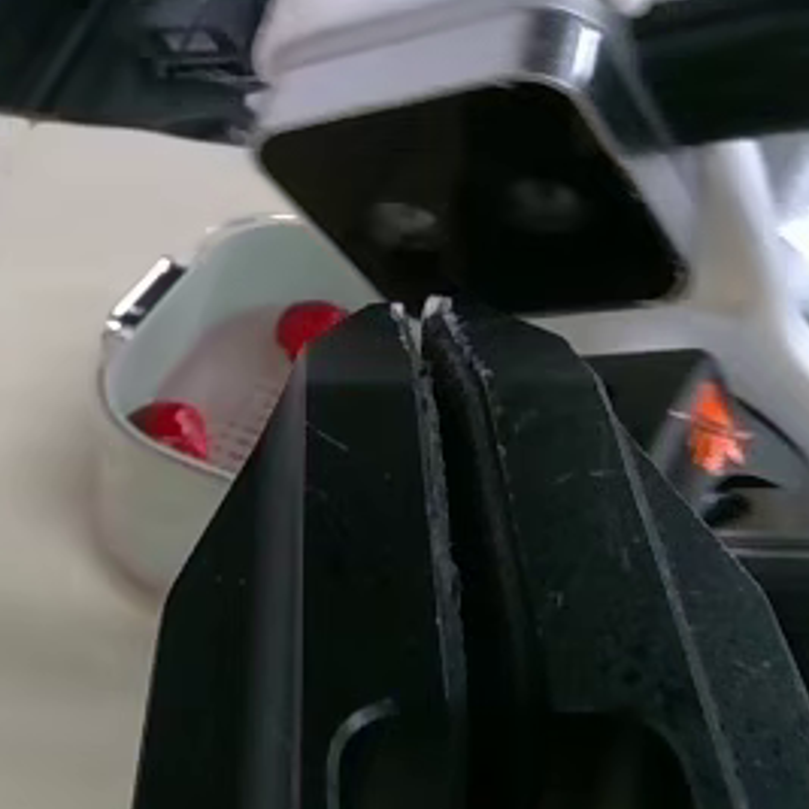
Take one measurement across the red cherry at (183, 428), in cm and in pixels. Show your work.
Real span: about 2.3 cm
Endpoints: (142, 408), (207, 440)
Apparent span = sqrt((207 - 142)^2 + (440 - 408)^2) = 72 px
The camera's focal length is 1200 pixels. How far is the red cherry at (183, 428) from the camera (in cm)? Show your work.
Depth = focal length * real span / apparent span = 1200 * 2.3 / 72 = 38.3 cm
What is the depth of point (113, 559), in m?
0.399
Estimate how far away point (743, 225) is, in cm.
14.4
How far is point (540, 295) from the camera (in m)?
0.142
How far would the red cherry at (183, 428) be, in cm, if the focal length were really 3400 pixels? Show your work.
Depth = focal length * real span / apparent span = 3400 * 2.3 / 72 = 108.6 cm
